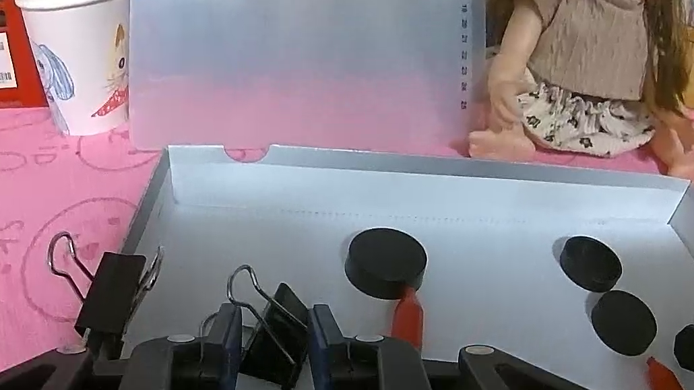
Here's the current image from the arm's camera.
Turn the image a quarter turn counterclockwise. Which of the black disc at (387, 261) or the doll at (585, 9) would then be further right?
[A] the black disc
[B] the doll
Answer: [A] the black disc
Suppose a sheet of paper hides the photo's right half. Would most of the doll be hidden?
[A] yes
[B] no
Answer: [A] yes
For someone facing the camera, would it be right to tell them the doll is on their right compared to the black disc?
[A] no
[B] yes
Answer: [A] no
